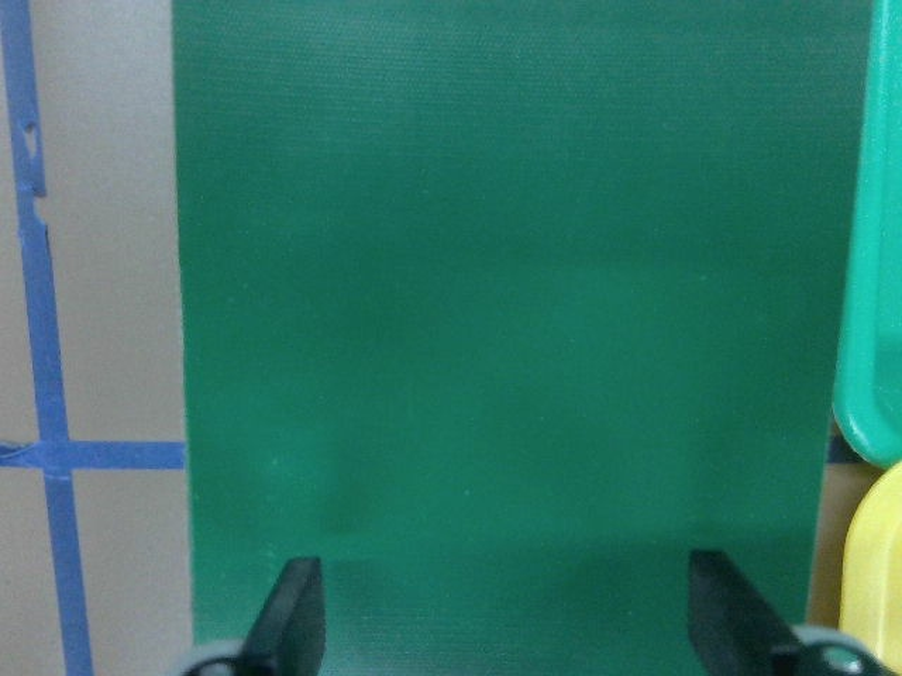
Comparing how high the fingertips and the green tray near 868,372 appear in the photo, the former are lower.
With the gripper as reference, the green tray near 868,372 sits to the right.
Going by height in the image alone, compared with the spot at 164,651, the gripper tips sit higher.
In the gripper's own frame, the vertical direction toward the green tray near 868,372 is up.
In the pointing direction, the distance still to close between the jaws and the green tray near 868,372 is 0.041 m.
